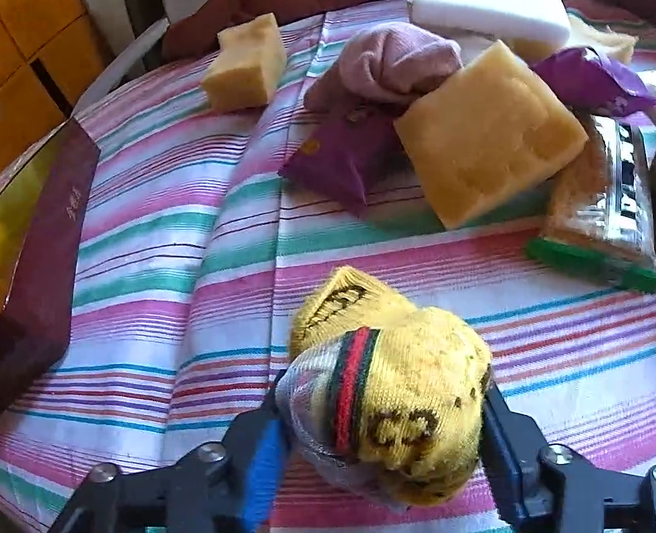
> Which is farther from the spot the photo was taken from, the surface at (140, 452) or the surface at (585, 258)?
surface at (140, 452)
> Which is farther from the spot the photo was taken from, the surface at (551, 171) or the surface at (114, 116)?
surface at (114, 116)
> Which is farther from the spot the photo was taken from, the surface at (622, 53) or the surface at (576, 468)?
surface at (622, 53)
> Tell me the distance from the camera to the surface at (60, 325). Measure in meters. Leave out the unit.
0.201
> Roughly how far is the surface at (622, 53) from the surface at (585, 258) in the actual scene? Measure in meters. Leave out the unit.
0.167
